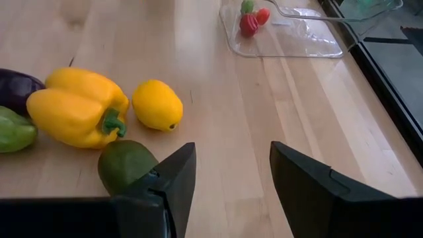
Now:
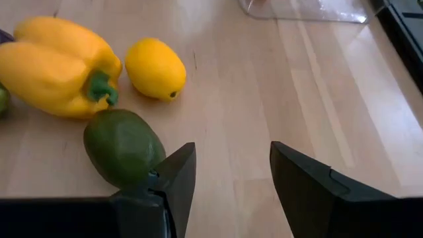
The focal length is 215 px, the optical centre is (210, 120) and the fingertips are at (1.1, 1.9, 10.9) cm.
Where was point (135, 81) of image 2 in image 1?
[140, 116]
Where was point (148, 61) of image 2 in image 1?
[151, 99]
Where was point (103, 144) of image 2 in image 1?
[114, 170]
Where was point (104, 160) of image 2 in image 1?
[115, 184]
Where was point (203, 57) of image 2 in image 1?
[198, 93]
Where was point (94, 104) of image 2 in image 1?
[106, 136]
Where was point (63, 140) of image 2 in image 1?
[79, 167]
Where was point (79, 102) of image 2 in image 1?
[94, 135]
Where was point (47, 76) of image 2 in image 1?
[71, 116]
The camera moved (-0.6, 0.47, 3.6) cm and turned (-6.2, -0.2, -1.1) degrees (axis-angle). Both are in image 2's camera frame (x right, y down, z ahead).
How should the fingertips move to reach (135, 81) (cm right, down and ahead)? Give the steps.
Match in image 1: (140, 116)
Lens distortion: small
With the camera's turn undone = (140, 116) rotated by (6.2, 0.2, 1.1) degrees = (141, 91)
Disparity in y = 91 − 81 = 10 px
Pixels from centre = 91 − 120 = -29 px
Depth = (focal length × move down − pixels from centre × move ahead) ÷ disparity = (215 × 0.47 − (-29) × 3.6) ÷ 10 = (101.05 − (-104.4)) ÷ 10 = 205.45 ÷ 10 = 20.5 cm
Right of the camera = (x − centre x) × depth ÷ focal length = (135 − 210) × 20.5 ÷ 215 = -7.2 cm
Down from the camera = (y − centre y) × depth ÷ focal length = (81 − 120) × 20.5 ÷ 215 = -3.7 cm
From the fingertips = (right, down, depth) − fingertips = (-7.2, -3.7, 20.5) − (1.1, 1.9, 10.9) = (-8.3, -5.6, 9.6) cm
Between the fingers? no
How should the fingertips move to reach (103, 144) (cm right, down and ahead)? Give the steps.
Match in image 1: (114, 170)
Lens distortion: small
With the camera's turn undone = (114, 170) rotated by (6.2, 0.2, 1.1) degrees = (116, 144)
Disparity in x = 116 − 103 = 13 px
Pixels from centre = 116 − 210 = -94 px
Depth = (focal length × move right − pixels from centre × move ahead) ÷ disparity = (215 × (-0.6) − (-94) × 3.6) ÷ 13 = (-129 − (-338.4)) ÷ 13 = 209.4 ÷ 13 = 16.1 cm
Right of the camera = (x − centre x) × depth ÷ focal length = (103 − 210) × 16.1 ÷ 215 = -8.0 cm
Down from the camera = (y − centre y) × depth ÷ focal length = (144 − 120) × 16.1 ÷ 215 = 1.8 cm
From the fingertips = (right, down, depth) − fingertips = (-8.0, 1.8, 16.1) − (1.1, 1.9, 10.9) = (-9.1, -0.1, 5.2) cm
Between the fingers? no
